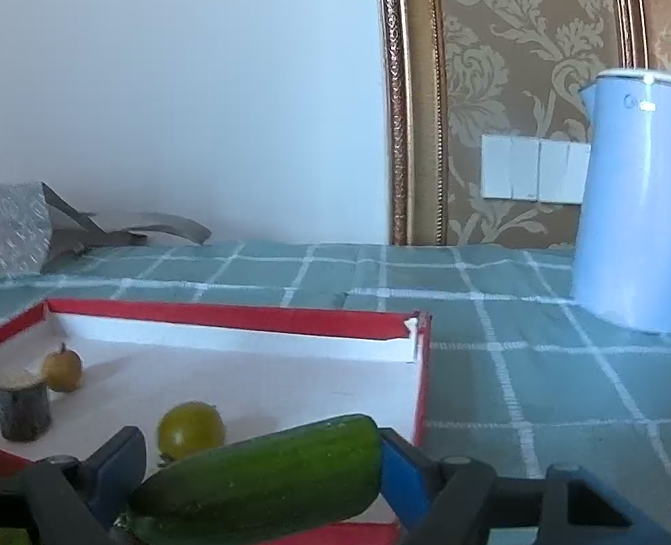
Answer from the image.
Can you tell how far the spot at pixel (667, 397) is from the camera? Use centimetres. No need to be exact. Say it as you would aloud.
Twenty-nine centimetres
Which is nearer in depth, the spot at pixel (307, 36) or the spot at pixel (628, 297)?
The spot at pixel (628, 297)
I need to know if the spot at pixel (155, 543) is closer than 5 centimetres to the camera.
No
